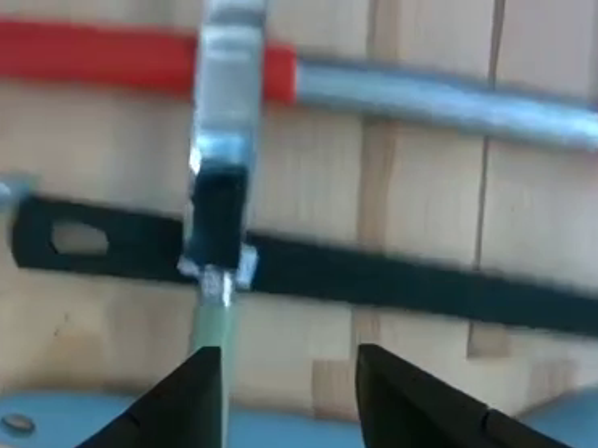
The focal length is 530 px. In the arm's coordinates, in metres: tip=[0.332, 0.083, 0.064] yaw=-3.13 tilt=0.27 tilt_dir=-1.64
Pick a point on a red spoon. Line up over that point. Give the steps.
Red spoon: pixel (131, 58)
Going straight down, the gripper lands at: (274, 317)
Offset right in the image ≈ -0.045 m
Offset up in the image ≈ 0.081 m
Image right, in the arm's axes = (cos(yaw), sin(yaw)) = (cos(-3.13), sin(-3.13)) = (-1.000, -0.012)
Image up, in the arm's axes = (-sin(yaw), cos(yaw)) = (0.012, -1.000)
Move = offset right · image right + offset up · image up = -0.045 · (-1.000, -0.012) + 0.081 · (0.012, -1.000) = (0.046, -0.080) m
New position = tip + move = (0.332, 0.083) + (0.046, -0.080) = (0.378, 0.003) m
Length of the move = √(0.046² + (-0.080)²) = 0.092 m
Lined up already (within 0.02 m)? 0.092 ≥ 0.02, so no
